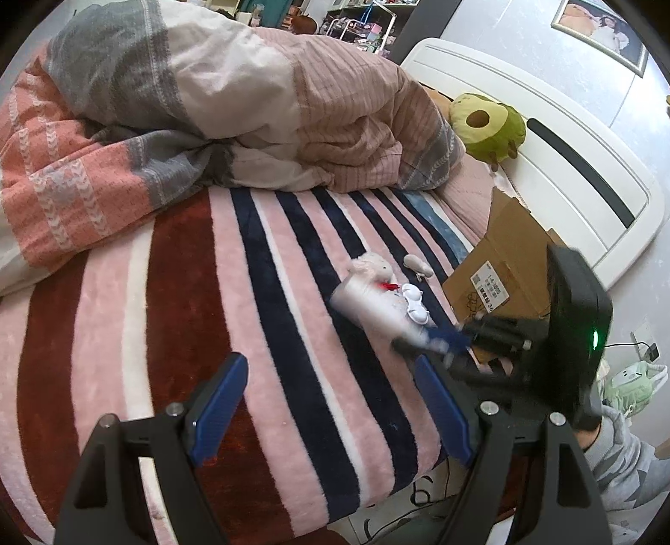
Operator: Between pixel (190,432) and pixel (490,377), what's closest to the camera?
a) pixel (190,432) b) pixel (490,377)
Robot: a) pixel (190,432)
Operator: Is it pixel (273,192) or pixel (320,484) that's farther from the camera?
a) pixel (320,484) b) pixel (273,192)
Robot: b) pixel (273,192)
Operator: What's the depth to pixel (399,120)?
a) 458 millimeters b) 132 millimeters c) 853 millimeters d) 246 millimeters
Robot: a) 458 millimeters
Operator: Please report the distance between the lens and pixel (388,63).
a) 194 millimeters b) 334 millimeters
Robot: b) 334 millimeters
